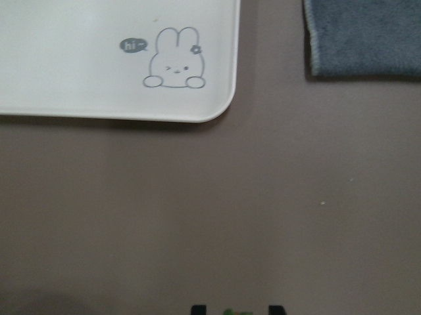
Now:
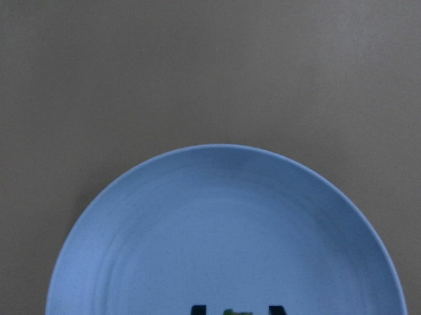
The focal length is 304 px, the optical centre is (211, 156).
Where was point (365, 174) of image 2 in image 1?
out of view
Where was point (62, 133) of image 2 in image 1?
out of view
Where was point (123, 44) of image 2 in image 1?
out of view
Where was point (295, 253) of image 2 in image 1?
out of view
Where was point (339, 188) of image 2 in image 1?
out of view
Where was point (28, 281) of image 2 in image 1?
out of view
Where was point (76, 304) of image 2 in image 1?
out of view
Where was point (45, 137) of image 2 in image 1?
out of view
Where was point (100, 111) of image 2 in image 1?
out of view
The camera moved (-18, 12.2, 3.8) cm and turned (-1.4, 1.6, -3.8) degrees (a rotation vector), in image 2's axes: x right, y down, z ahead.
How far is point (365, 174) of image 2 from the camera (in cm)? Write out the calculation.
Same point in image 1: out of view, so can't triangulate
Depth by eye ≈ 21.9 cm
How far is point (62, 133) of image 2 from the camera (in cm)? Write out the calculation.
Same point in image 1: out of view, so can't triangulate
Depth by eye ≈ 24.4 cm
